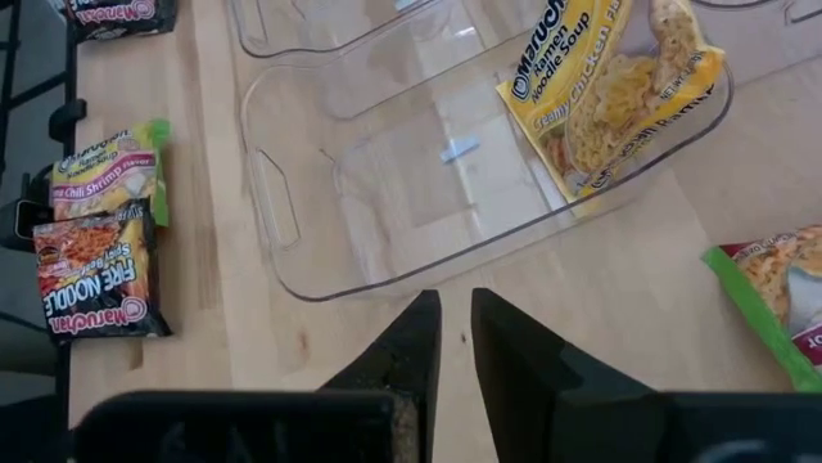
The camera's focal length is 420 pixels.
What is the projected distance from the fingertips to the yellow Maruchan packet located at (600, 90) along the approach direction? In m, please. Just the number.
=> 0.16
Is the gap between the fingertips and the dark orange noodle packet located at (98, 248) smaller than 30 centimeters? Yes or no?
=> No.
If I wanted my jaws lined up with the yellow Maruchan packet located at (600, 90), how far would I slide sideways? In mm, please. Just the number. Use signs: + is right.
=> +98
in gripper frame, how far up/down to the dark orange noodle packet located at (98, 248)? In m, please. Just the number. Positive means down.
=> +0.09
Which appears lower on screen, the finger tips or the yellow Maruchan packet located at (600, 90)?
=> The finger tips.
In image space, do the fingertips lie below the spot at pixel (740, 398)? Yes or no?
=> No.
